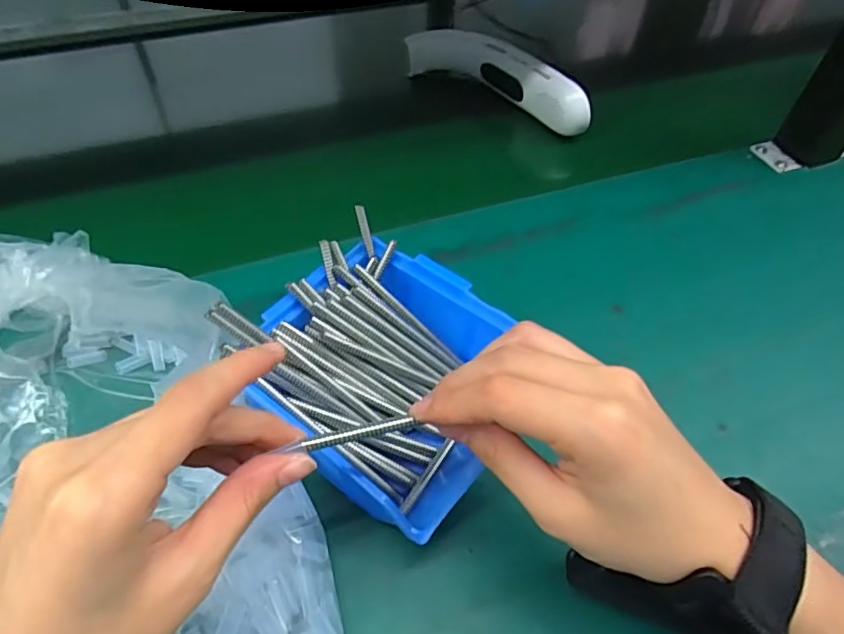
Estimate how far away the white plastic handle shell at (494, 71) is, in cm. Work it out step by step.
Endpoints: (405, 39), (591, 111)
Physical span ~ 19.7 cm
Span in the image = sqrt((591 - 405)**2 + (111 - 39)**2) = 199 px
Focal length ~ 550 px
Distance from the camera = focal length * physical span / span in the image = 550 * 19.7 / 199 = 54.4 cm
